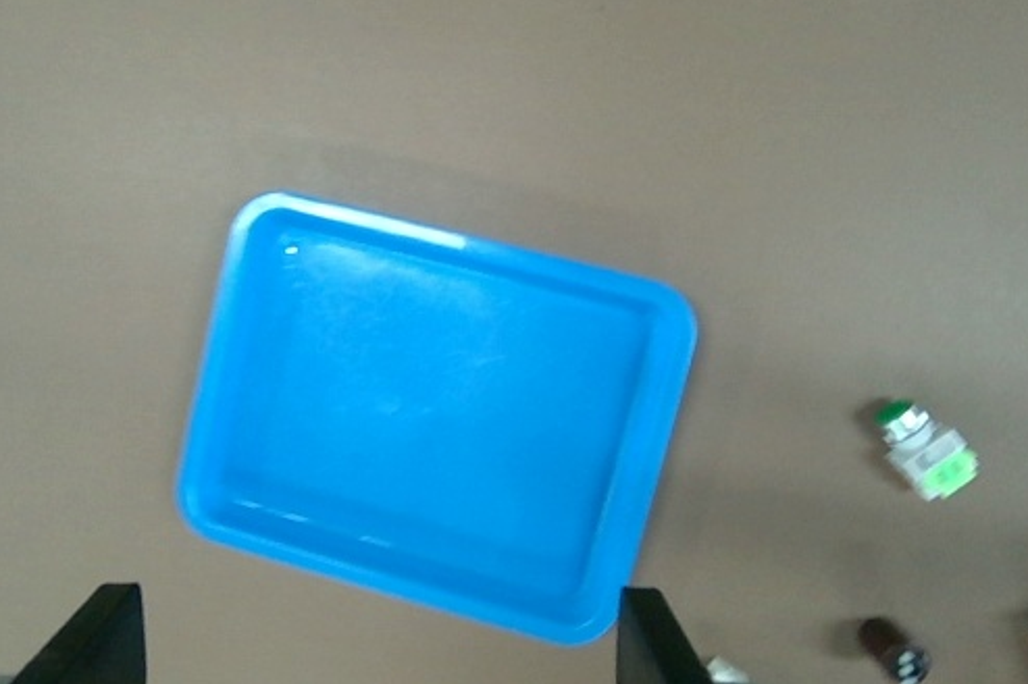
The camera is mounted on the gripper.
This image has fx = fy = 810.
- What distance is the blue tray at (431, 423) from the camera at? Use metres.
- Roughly 0.599 m.
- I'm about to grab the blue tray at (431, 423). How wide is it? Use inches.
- Around 13.0 in, I'd say.
